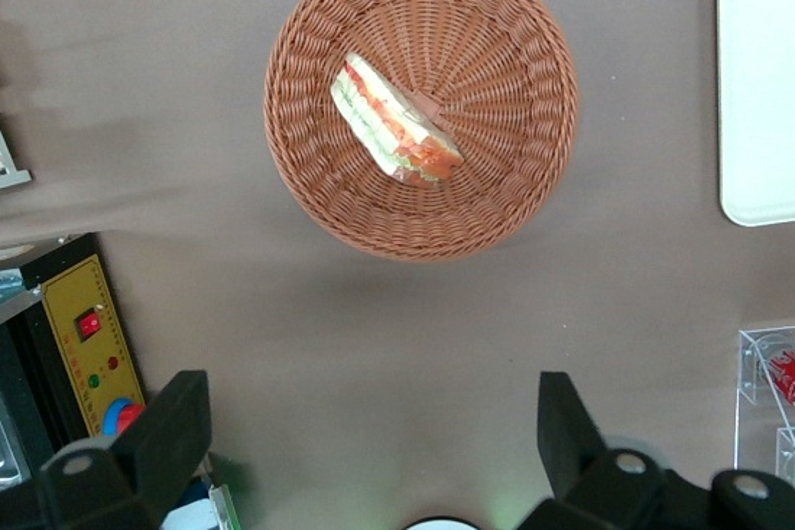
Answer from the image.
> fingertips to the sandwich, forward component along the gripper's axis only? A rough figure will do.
approx. 32 cm
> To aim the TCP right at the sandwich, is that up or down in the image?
up
